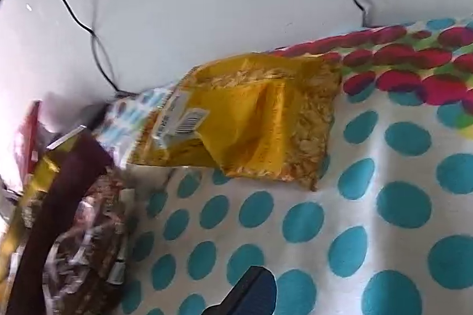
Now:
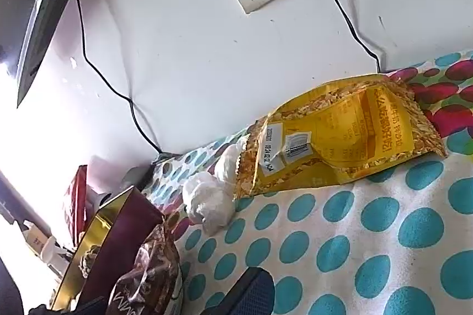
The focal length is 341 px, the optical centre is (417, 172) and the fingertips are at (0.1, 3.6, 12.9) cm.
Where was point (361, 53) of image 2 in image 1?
[348, 4]
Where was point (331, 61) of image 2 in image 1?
[313, 9]
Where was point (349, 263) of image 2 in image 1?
[322, 235]
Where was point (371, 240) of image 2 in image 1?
[347, 209]
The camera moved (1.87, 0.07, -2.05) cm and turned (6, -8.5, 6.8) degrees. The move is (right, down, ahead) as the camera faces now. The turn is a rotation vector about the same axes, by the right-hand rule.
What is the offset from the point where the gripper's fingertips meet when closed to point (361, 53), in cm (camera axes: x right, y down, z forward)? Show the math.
In image 1: (348, 4)
Lens distortion: too large to triangulate
Estimated depth ~ 31.2 cm
Right of the camera ~ -5.3 cm
Down from the camera ~ -11.5 cm
Offset = (right, down, depth) - fingertips = (-5.3, -11.5, 31.2) - (0.1, 3.6, 12.9) = (-5.4, -15.1, 18.3) cm
Between the fingers? no
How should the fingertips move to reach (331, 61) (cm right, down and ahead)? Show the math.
In image 1: (313, 9)
Lens distortion: too large to triangulate
Estimated depth ~ 31.9 cm
Right of the camera ~ -8.5 cm
Down from the camera ~ -11.0 cm
Offset = (right, down, depth) - fingertips = (-8.5, -11.0, 31.9) - (0.1, 3.6, 12.9) = (-8.6, -14.6, 19.0) cm
Between the fingers? no
